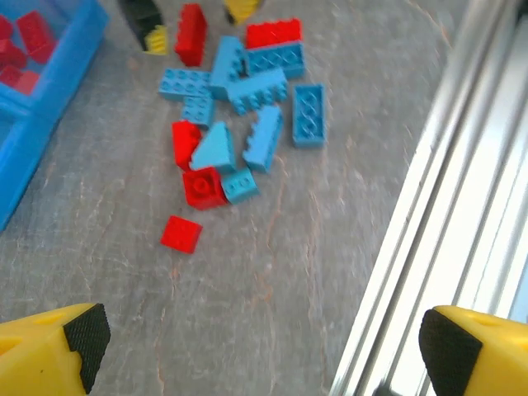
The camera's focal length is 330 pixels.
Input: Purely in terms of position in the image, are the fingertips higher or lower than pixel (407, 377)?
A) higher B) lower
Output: A
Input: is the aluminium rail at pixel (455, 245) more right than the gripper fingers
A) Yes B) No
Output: A
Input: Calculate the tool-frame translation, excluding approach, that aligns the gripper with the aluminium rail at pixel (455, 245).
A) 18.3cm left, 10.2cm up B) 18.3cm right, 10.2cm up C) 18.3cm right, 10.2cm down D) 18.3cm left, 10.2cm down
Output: C
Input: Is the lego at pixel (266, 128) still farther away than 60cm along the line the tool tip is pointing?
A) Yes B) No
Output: B
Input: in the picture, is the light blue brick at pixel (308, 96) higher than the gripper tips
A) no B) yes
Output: B
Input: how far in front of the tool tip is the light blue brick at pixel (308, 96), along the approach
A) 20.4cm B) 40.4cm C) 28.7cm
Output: C
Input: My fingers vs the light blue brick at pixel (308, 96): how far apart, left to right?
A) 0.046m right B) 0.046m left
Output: A
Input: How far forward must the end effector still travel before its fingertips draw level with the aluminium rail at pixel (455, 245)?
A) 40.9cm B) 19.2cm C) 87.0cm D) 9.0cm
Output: B
